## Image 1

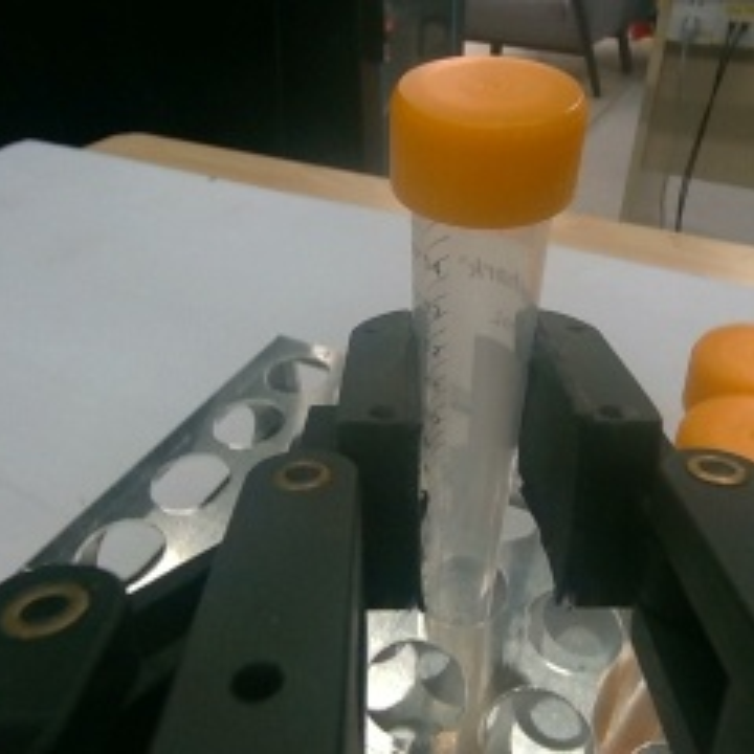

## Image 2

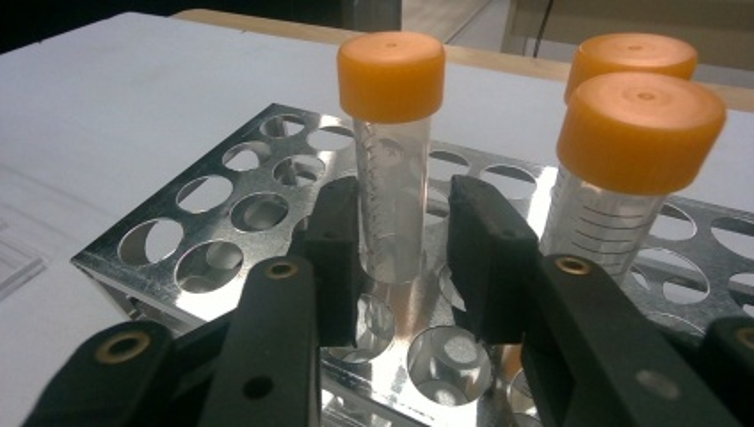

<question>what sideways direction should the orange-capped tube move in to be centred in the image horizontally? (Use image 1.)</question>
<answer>left</answer>
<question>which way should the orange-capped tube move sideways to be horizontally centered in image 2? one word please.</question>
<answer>left</answer>
